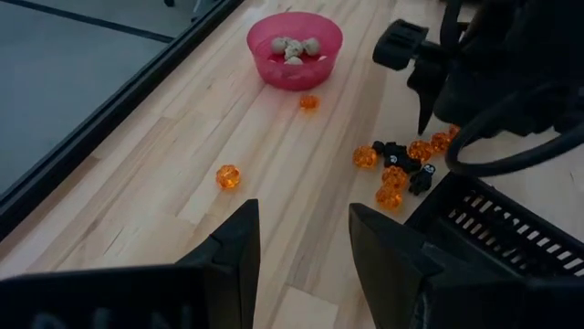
> I'd like the distance from the camera to the surface at <464, 270>.
Around 64 millimeters
> Now determine: the surface at <537, 206> or the surface at <258, 52>, which is farther from the camera?
The surface at <258, 52>
> Give me the depth of the surface at <17, 227>.
Around 268 millimeters
> What's the camera's distance to the surface at <523, 106>?
Around 181 millimeters
> Tell me the distance between the camera and the surface at <250, 95>.
Around 367 millimeters
> Give me the depth of the surface at <366, 119>.
Around 340 millimeters
> Straight-line distance, the surface at <366, 119> to the surface at <464, 270>?
Around 291 millimeters
> Between the surface at <258, 52> and the surface at <17, 227>, what's the distance?
Around 310 millimeters
